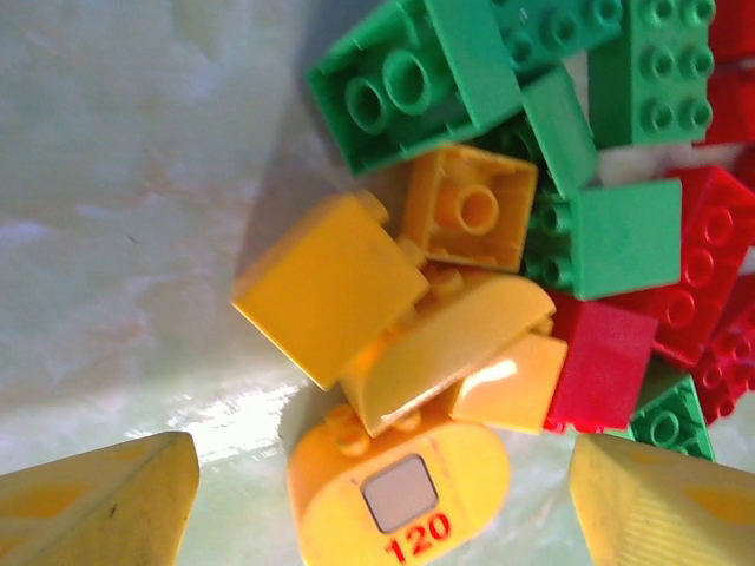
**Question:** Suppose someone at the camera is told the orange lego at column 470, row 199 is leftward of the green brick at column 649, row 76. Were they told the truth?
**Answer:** yes

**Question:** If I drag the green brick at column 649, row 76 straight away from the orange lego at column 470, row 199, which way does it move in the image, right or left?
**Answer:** right

